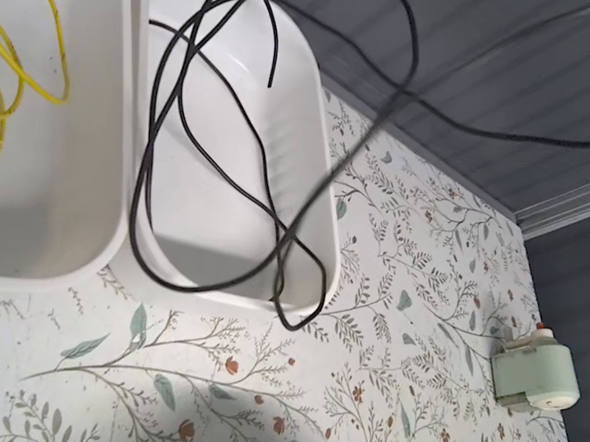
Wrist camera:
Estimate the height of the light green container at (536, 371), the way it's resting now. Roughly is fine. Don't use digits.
nine centimetres

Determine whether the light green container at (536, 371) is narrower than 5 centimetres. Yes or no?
no

